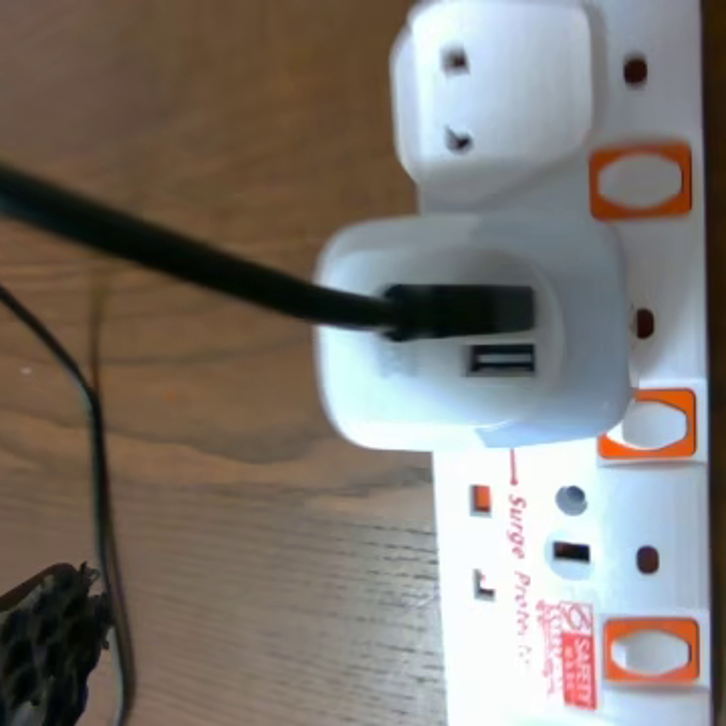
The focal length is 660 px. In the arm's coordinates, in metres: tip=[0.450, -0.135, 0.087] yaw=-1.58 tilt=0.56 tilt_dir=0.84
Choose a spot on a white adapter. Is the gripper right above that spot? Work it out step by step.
White adapter: at (515, 390)
Going straight down, the gripper lands at: (521, 486)
Gap right in the image ≈ 0.008 m
Gap up in the image ≈ 0.027 m
Image right, in the arm's axes = (cos(yaw), sin(yaw)) = (cos(-1.58), sin(-1.58)) = (-0.009, -1.000)
Image up, in the arm's axes = (-sin(yaw), cos(yaw)) = (1.000, -0.009)
Move = gap right × image right + gap up × image up = 0.008 × (-0.009, -1.000) + 0.027 × (1.000, -0.009) = (0.027, -0.008) m
Goal = tip + move = (0.450, -0.135) + (0.027, -0.008) = (0.477, -0.143) m
Distance to move = √(0.027² + (-0.008)²) = 0.028 m
Lined up (within 0.02 m)? 0.028 ≥ 0.02, so no
